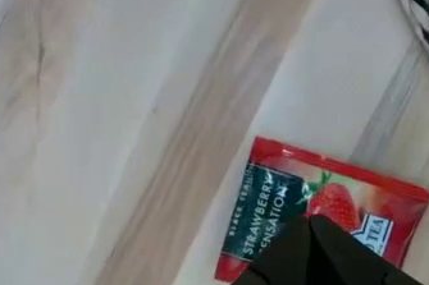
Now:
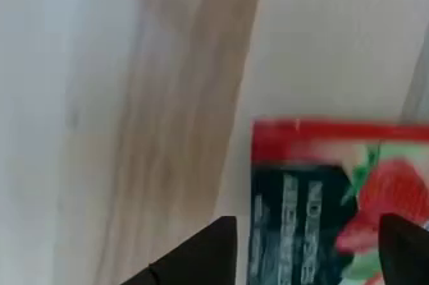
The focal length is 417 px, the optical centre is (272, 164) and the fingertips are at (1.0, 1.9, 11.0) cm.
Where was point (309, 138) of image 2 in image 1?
[288, 157]
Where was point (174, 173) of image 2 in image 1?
[202, 155]
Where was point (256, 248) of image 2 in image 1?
[237, 218]
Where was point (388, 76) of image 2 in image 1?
[345, 130]
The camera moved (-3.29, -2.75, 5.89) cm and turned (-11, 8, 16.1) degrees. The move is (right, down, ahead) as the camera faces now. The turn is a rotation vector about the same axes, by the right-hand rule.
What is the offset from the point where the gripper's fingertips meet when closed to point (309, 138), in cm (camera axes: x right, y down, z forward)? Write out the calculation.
Same point in image 1: (288, 157)
Lens distortion: small
Without the rotation = (288, 157) rotated by (11, -8, -16.1) degrees = (216, 80)
Shift in x = 216 - 309 = -93 px
Pixels from centre = 216 - 272 = -56 px
Depth = (focal length · move right - pixels from centre · move ahead) / shift = (417 · (-3.29) - (-56) · 5.89) / (-93) = (-1371.93 - (-329.84)) / (-93) = -1042.09 / (-93) = 11.2 cm
Right of the camera = (x - centre x) · depth / focal length = (309 - 272) · 11.2 / 417 = 1.0 cm
Down from the camera = (y - centre y) · depth / focal length = (138 - 164) · 11.2 / 417 = -0.7 cm
Offset = (right, down, depth) - fingertips = (1.0, -0.7, 11.2) - (1.0, 1.9, 11.0) = (0.0, -2.6, 0.2) cm
Between the fingers? no
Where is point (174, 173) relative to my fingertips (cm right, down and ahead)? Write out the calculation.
Same point in image 1: (202, 155)
Lens distortion: small
Without the rotation = (202, 155) rotated by (11, -8, -16.1) degrees = (128, 102)
Shift in y = 102 - 173 = -71 px
Pixels from centre = 102 - 164 = -62 px
Depth = (focal length · move down - pixels from centre · move ahead) / shift = (417 · (-2.75) - (-62) · 5.89) / (-71) = (-1146.75 - (-365.18)) / (-71) = -781.57 / (-71) = 11.0 cm
Right of the camera = (x - centre x) · depth / focal length = (174 - 272) · 11.0 / 417 = -2.6 cm
Down from the camera = (y - centre y) · depth / focal length = (173 - 164) · 11.0 / 417 = 0.2 cm
Offset = (right, down, depth) - fingertips = (-2.6, 0.2, 11.0) - (1.0, 1.9, 11.0) = (-3.6, -1.7, 0.0) cm
Between the fingers? maybe
